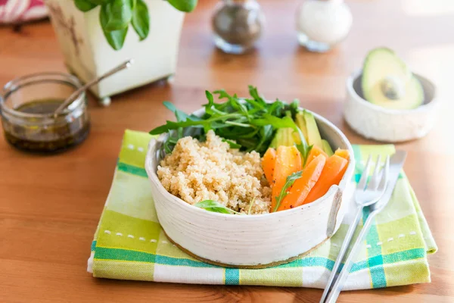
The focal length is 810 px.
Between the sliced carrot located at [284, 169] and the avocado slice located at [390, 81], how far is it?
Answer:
About 0.197 metres.
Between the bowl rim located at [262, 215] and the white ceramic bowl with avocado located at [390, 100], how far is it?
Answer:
About 0.253 metres.
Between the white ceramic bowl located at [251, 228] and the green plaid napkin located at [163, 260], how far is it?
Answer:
About 0.083 metres.
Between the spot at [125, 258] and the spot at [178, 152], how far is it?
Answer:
About 0.096 metres.
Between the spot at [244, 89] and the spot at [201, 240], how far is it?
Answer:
About 0.296 metres.
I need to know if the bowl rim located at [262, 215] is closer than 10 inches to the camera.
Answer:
no
